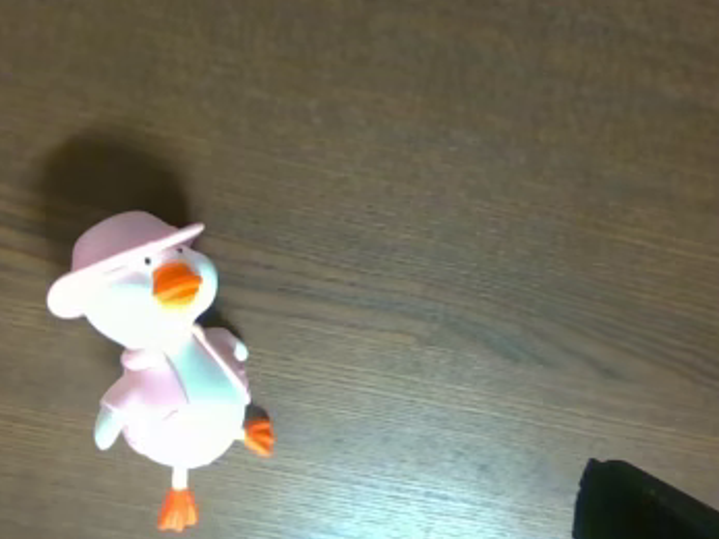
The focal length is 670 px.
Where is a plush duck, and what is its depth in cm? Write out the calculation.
Location: (137, 287)
Endpoints: (110, 219), (195, 466)
Size in pixels = √((195 - 110)² + (466 - 219)²) = 261 px
True size ≈ 10.3 cm
Depth = focal length × true size / size in pixels = 670 × 10.3 / 261 = 26.4 cm
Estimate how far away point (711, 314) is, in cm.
32.3
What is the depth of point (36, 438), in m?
0.304
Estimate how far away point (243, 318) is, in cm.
30.5
